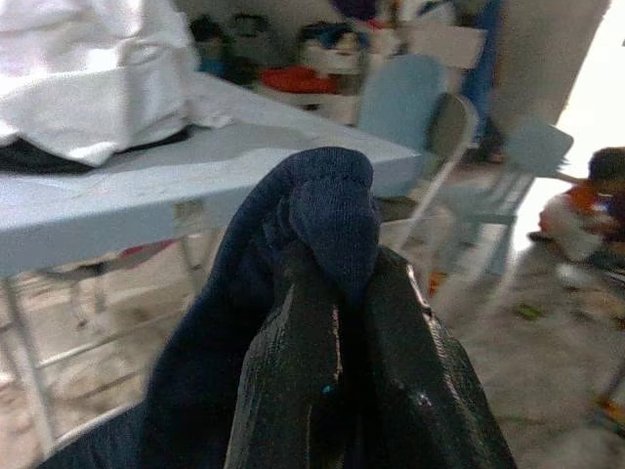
Using depth, how far is the point at 82,389 from the spot at 322,214? Round it. Use a full sentence.

The vector from the point at 82,389 to the spot at 322,214 has a length of 109 cm.

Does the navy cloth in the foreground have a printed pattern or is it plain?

It looks plain, with no printed pattern.

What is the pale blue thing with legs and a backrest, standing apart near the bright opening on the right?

It's a chair.

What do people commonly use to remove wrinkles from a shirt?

A clothes iron

Is the spot at 322,214 less than 10 cm from the camera?

yes

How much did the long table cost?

The photo can't tell us what the table cost.

